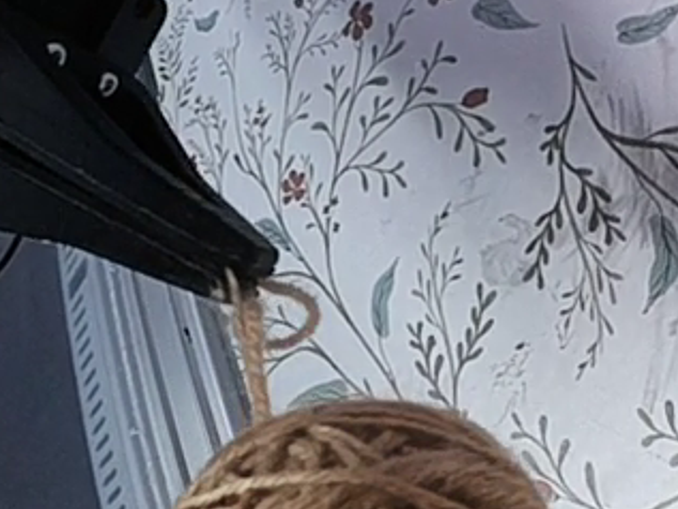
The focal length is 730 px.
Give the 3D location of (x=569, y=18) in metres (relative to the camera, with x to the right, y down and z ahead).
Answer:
(0.076, -0.077, 0.224)

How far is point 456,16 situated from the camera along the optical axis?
0.857 ft

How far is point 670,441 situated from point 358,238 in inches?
5.52

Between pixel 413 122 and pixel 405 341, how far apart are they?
8.1 centimetres

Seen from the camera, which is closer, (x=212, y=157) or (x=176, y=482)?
(x=176, y=482)

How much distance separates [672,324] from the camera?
0.594 ft

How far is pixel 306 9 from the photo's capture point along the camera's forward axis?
0.333 meters

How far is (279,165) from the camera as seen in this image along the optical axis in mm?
322

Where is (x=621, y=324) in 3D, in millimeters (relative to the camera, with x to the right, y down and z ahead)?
(78, 20, 192)

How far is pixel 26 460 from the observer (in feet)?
1.536

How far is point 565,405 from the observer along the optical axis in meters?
0.200

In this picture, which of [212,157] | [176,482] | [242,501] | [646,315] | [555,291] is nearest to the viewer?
[242,501]

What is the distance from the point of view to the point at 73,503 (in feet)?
1.326

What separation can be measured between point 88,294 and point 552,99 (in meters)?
0.318

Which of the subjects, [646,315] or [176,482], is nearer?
[646,315]

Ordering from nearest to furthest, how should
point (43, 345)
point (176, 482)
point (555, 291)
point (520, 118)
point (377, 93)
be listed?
point (555, 291), point (520, 118), point (377, 93), point (176, 482), point (43, 345)

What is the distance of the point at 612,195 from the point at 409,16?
0.123 meters

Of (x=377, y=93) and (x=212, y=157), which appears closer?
(x=377, y=93)

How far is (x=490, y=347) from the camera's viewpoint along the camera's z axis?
0.223m

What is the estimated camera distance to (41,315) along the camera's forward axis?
493 mm

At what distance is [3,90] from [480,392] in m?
0.162

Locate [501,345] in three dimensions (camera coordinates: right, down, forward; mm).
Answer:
(50, 28, 220)

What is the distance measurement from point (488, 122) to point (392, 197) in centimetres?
4.7
